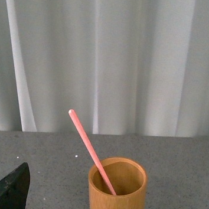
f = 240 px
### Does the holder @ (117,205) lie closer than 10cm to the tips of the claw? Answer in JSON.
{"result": false}

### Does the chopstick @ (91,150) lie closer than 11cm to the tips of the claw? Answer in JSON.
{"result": false}

